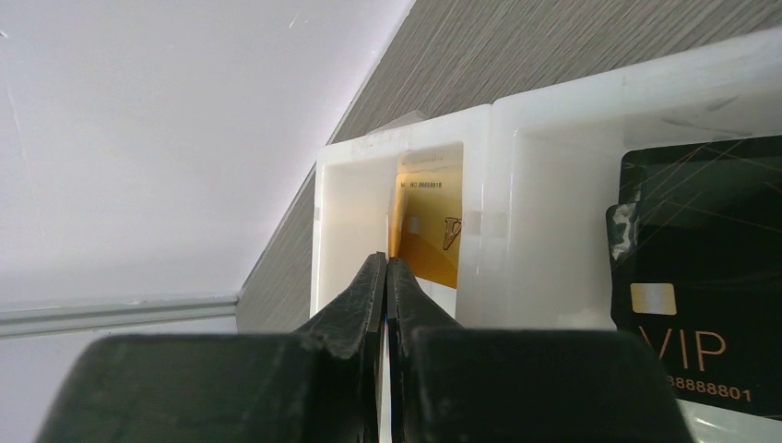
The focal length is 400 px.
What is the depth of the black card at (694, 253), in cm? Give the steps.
Physical size ≈ 6.6 cm
Endpoints: (694, 145), (694, 401)
Apparent size = 401 - 145 = 256 px
Depth = focal length · physical size / apparent size = 400 · 6.6 / 256 = 10.3 cm
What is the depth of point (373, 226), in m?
0.220
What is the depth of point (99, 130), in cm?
32.4
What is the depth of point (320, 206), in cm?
20.6
